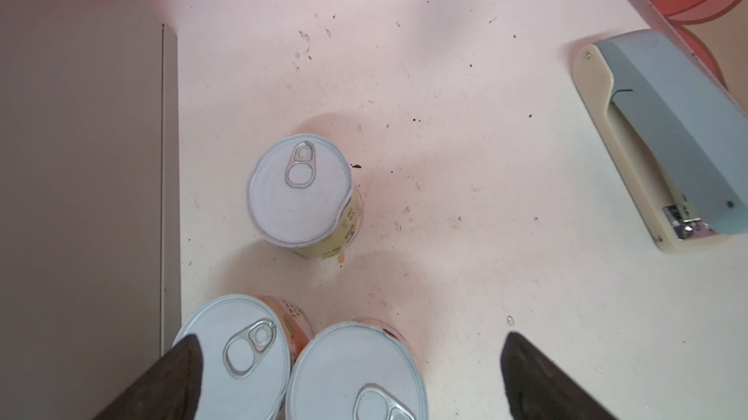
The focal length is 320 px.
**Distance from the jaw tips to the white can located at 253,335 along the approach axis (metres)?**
~0.065 m

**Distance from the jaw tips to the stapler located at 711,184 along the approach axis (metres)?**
~0.094 m

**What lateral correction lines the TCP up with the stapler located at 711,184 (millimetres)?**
right by 210 mm

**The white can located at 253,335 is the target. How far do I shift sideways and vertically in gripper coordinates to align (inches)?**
left by 2.1 in, down by 3.0 in

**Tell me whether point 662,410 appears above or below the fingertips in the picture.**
below

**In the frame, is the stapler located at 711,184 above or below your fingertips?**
above

